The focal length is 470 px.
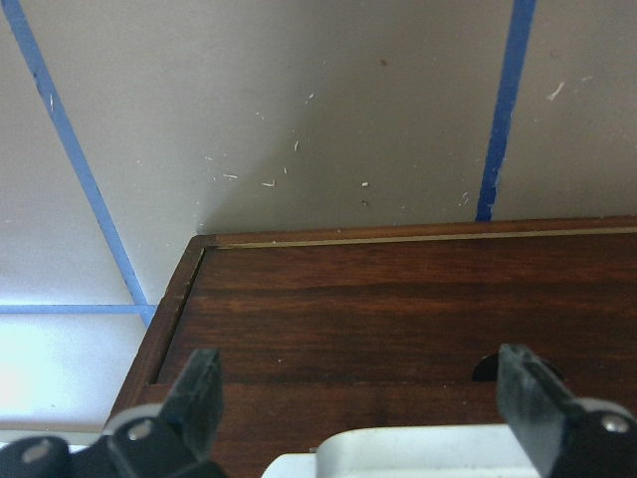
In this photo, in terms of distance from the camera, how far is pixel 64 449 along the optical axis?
94 millimetres

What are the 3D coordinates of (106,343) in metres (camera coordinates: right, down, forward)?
(-0.180, 0.086, 0.382)

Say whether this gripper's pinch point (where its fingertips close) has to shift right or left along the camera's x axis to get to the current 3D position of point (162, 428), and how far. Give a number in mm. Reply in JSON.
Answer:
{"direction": "left", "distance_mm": 46}

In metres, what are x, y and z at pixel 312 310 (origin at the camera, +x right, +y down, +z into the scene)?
(-0.007, 0.037, 0.241)

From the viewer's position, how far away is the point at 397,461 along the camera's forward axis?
0.17 metres

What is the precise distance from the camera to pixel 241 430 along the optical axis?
0.19m

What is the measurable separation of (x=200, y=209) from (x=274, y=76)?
9.9cm

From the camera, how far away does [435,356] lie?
0.21m

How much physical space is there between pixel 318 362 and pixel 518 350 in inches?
4.06

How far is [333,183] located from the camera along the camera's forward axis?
10.69 inches

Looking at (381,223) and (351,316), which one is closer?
(351,316)

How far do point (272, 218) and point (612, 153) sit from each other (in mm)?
195

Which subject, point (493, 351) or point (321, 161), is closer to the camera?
point (493, 351)

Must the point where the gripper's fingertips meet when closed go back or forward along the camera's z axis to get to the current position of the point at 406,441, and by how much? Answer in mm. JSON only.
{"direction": "forward", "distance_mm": 19}

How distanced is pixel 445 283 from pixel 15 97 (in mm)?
252

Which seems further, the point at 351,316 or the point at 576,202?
the point at 576,202

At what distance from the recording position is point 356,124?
24.8 centimetres

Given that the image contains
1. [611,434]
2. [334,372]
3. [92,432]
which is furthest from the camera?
[92,432]

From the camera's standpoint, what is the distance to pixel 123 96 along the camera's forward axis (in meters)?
0.25

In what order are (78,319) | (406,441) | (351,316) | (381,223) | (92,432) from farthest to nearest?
(92,432) → (78,319) → (381,223) → (351,316) → (406,441)

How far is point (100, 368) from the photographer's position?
0.41 m

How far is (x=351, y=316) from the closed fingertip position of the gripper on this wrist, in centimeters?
7.6

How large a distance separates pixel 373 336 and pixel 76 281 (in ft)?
0.77

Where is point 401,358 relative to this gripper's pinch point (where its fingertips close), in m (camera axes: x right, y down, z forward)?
(0.023, 0.017, 0.054)

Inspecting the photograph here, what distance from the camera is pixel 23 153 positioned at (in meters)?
0.27

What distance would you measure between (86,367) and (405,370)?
0.32 metres

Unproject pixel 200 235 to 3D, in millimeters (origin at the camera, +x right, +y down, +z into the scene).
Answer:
(-81, -2, 299)
